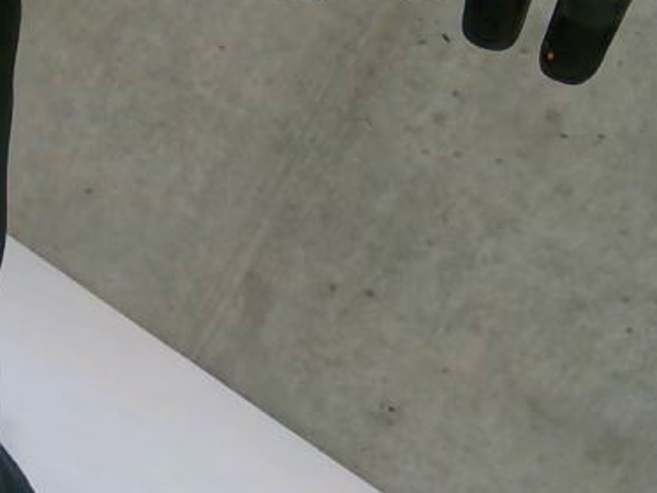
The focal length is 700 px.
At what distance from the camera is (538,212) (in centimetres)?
66.5

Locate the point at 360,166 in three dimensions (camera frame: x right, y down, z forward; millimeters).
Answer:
(31, -82, 709)

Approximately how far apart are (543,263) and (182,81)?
424 mm

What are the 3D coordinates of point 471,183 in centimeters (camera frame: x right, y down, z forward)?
(13.7, -6.1, 68.1)

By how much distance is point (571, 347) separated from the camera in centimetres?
66.0

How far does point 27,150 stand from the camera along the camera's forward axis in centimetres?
81.4

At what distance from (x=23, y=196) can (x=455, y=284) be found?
518 mm

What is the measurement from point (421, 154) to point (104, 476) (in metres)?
0.41

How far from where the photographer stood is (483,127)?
67.7cm

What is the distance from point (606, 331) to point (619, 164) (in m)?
0.15

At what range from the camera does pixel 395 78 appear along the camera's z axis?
69.9cm

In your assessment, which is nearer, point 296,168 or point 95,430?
point 95,430

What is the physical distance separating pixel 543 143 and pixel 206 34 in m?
0.37

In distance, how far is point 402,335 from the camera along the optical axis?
0.70 metres

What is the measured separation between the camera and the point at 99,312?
0.75 m

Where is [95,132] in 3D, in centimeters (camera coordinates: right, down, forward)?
(-27.1, -13.2, 79.0)

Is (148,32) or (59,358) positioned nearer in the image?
(59,358)

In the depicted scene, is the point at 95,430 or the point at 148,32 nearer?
the point at 95,430

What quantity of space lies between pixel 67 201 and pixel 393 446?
0.46 meters

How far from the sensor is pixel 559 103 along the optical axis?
659 millimetres

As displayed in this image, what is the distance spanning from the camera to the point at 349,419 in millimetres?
716
